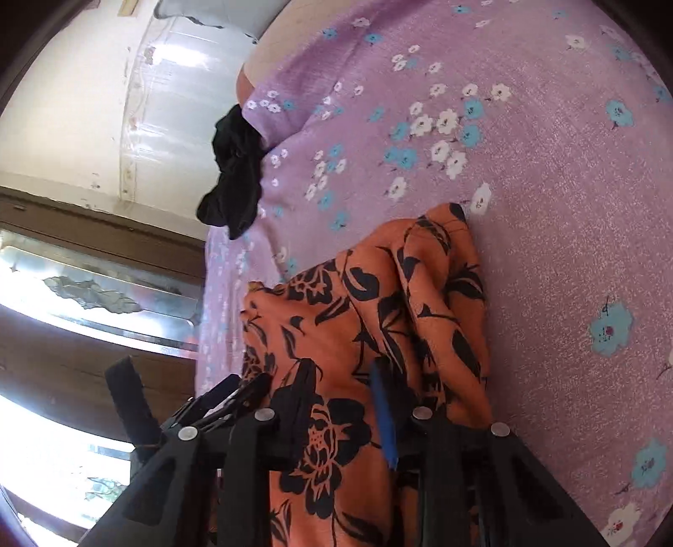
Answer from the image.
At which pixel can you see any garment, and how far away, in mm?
(x=370, y=320), 117 millimeters
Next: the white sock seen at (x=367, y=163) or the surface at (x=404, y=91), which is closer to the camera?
The camera can't see the white sock from here.
